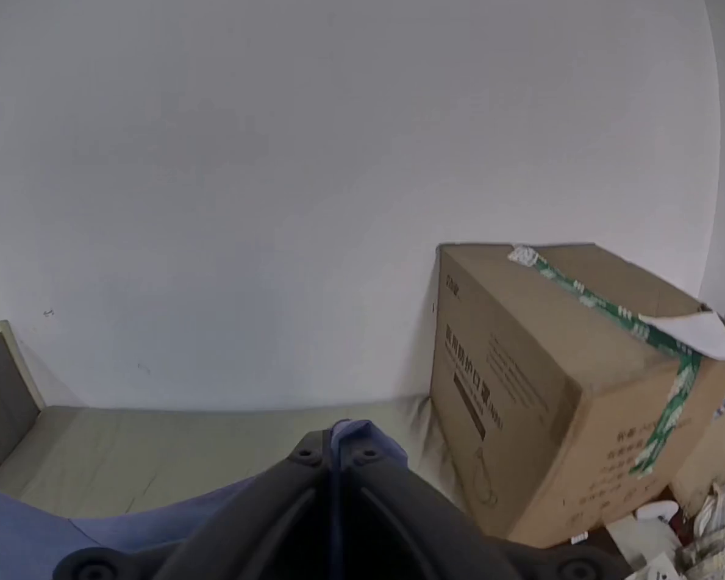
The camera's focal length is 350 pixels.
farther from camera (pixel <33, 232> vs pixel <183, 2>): pixel <33, 232>
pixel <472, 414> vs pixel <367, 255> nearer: pixel <472, 414>
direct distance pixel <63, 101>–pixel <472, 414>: 1.342 m
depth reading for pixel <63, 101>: 0.611 m
